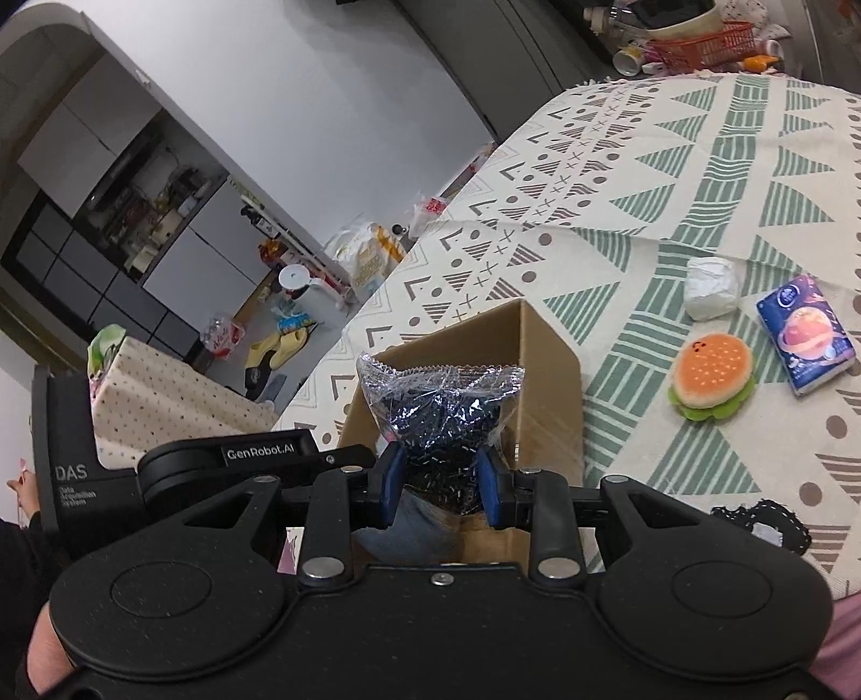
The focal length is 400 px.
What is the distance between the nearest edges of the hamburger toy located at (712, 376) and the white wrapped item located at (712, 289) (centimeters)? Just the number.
3.3
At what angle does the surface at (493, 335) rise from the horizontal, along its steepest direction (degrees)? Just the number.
80
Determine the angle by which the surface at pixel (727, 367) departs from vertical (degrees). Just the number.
85
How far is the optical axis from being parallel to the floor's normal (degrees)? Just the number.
54
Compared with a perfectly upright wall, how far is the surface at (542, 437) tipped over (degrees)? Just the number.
6
